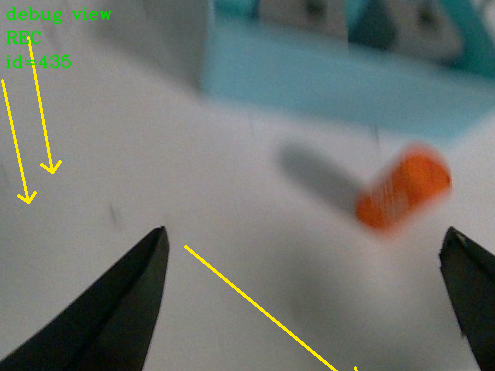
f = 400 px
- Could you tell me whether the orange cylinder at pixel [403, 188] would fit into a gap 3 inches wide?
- yes
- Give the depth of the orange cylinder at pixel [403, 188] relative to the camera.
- Along the camera's viewing axis, the orange cylinder at pixel [403, 188] is 12.8 inches out.
